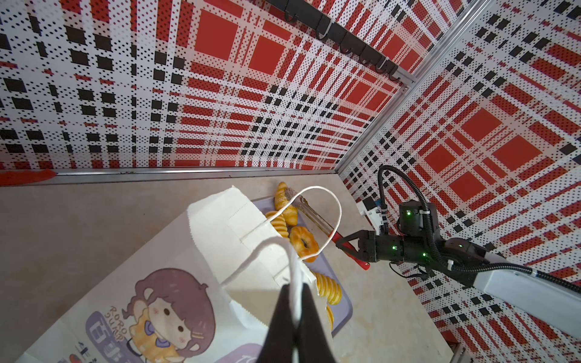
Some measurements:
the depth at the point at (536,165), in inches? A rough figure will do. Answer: 21
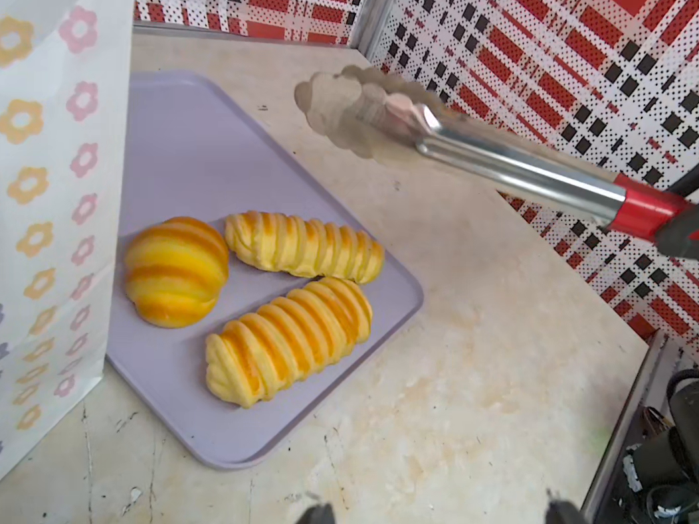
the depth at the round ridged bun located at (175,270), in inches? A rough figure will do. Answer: 14
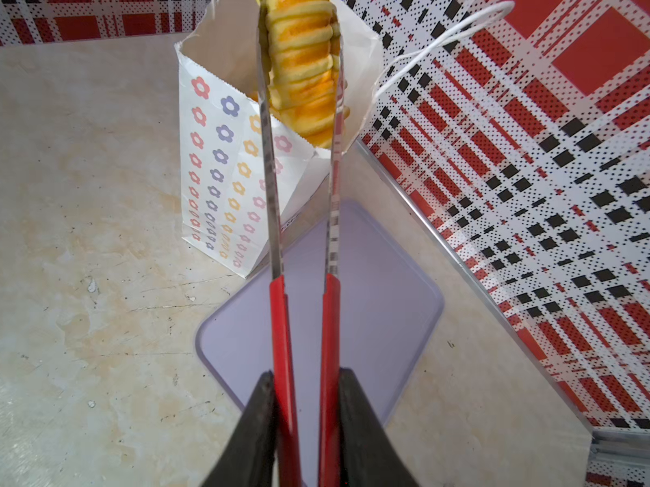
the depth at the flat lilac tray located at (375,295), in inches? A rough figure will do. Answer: 19
